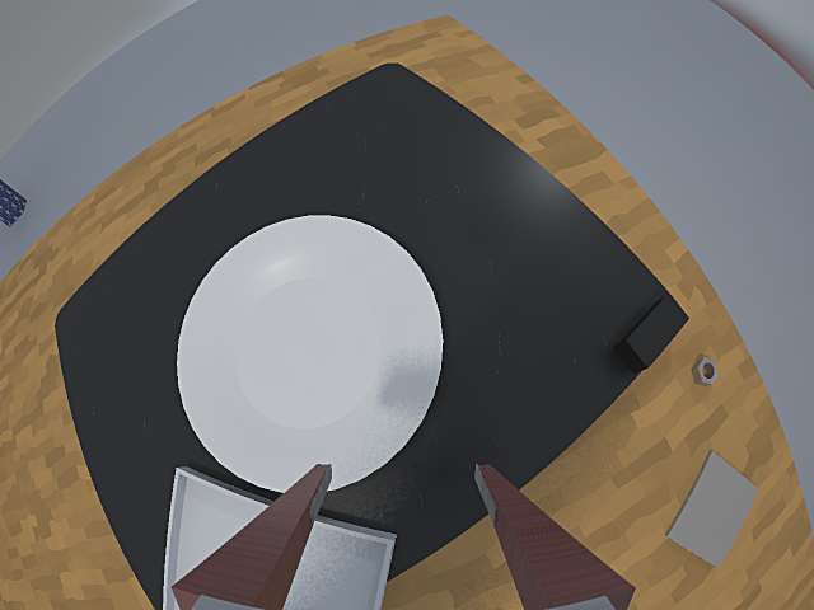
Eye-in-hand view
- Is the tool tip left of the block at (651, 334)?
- yes
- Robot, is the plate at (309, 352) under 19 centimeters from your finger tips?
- yes
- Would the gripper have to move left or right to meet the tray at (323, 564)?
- Should be left.
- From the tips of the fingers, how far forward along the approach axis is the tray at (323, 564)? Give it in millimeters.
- Roughly 55 millimeters ahead of the tips.
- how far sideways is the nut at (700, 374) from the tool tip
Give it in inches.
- Probably 8.7 inches right.
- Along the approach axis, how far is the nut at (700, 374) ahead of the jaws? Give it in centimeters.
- The nut at (700, 374) is 6.3 centimeters ahead.
